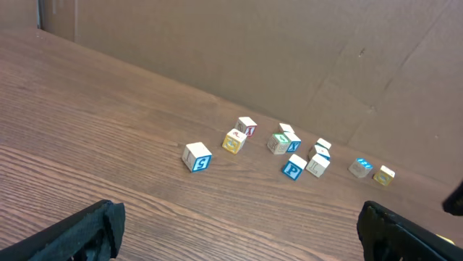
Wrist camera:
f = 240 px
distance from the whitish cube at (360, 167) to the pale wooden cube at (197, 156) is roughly 37.7 cm
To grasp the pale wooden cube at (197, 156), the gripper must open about 3.9 cm.
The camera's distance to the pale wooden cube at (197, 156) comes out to 34.0 cm.
